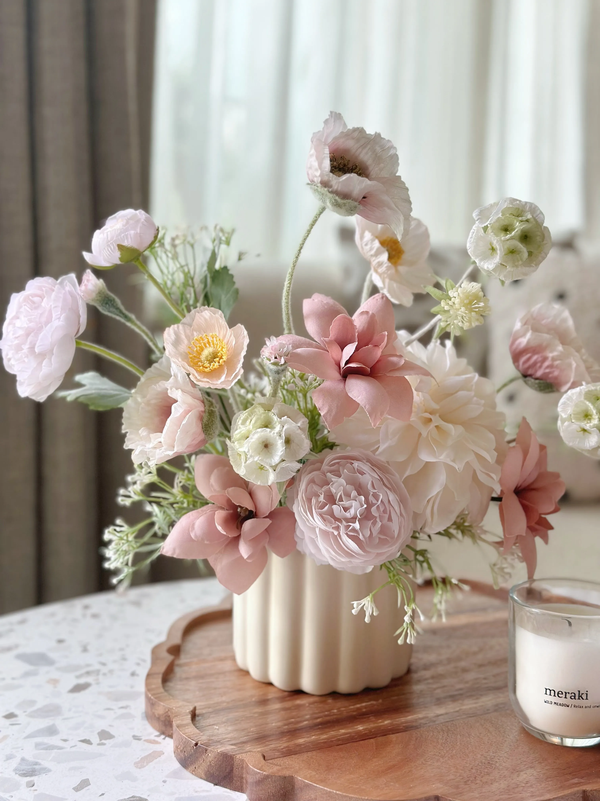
Prompt: Is the cream ribbed vase at (317, 630) less than 70 inches out from the lens? Yes or no?
Response: Yes.

Prompt: Depth check: which is nearer the camera, the flower stem at (289, 276) or the point at (477, 612)?
Response: The flower stem at (289, 276).

Prompt: Q: distance between the flower stem at (289, 276) and the cream ribbed vase at (317, 630)?
Response: Approximately 10.1 inches.

Prompt: Give me the direct distance from the point at (477, 612) to the green leaf at (96, 392).
Response: Approximately 15.9 inches.

Prompt: Could you work out the distance between the point at (455, 475) and the cream dahlia flower at (439, 439)?
Response: Approximately 1.1 inches.

